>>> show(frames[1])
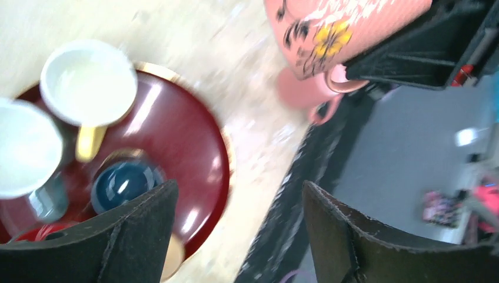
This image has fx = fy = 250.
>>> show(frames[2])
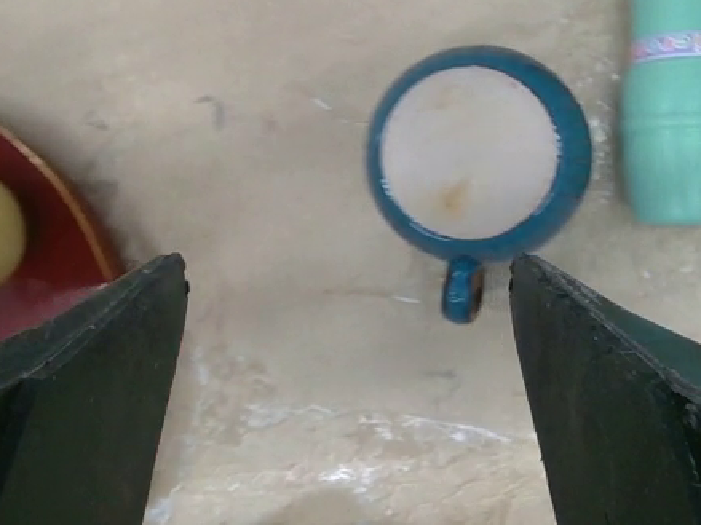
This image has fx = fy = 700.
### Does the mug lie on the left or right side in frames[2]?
Right.

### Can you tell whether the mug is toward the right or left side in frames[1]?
Left.

